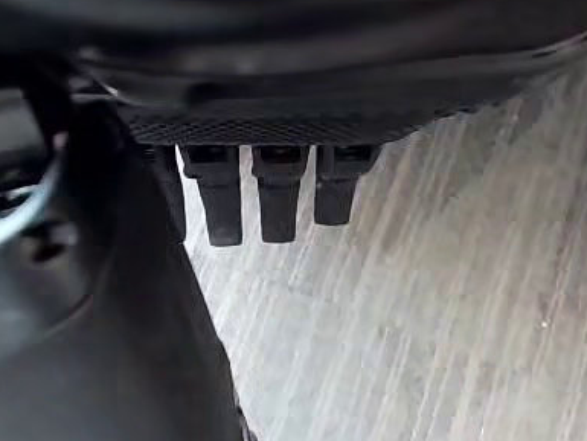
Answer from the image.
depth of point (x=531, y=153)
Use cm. 65.3 centimeters
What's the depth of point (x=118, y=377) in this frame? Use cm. 6.6 centimeters
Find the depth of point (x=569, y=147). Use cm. 65.8 centimeters
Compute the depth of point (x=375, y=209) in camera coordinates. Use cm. 63.3 centimeters
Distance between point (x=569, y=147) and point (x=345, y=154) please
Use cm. 63.3 centimeters
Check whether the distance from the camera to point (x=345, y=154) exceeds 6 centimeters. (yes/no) yes
